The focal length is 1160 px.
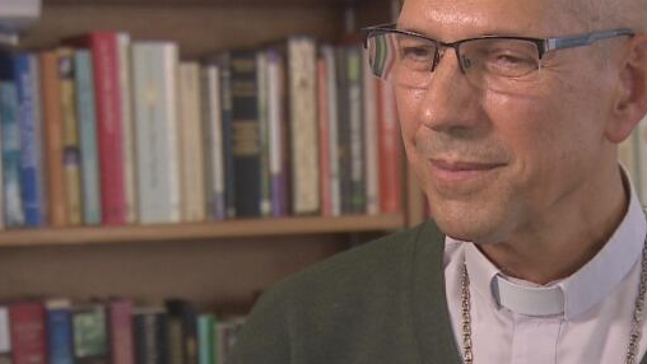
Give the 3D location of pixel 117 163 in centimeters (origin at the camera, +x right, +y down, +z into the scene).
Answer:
(-35, -3, 199)

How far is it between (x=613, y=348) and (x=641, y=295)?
0.21ft

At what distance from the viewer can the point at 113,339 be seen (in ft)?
6.68

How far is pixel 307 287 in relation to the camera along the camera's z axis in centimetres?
128

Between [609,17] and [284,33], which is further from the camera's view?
[284,33]

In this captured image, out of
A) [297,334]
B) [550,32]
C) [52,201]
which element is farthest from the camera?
[52,201]

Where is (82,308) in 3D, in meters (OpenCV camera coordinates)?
(-0.42, 0.22, 2.04)

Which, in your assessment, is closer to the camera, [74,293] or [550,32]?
[550,32]

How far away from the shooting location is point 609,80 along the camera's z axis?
110 cm

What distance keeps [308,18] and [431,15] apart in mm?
1251

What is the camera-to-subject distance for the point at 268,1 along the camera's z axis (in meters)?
2.28

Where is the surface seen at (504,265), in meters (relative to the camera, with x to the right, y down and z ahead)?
(0.19, 0.09, 1.19)

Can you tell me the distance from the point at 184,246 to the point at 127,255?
110mm

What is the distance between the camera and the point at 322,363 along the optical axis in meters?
1.22

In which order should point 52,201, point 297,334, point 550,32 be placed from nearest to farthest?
point 550,32 < point 297,334 < point 52,201

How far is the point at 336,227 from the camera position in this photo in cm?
206

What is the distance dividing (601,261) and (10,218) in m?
1.14

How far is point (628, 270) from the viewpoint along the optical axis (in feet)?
3.88

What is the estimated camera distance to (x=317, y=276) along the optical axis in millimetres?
1293

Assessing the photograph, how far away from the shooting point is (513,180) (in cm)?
106

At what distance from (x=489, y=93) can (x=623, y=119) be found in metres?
0.17

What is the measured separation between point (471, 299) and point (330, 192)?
0.87 m

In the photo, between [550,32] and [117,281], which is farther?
[117,281]
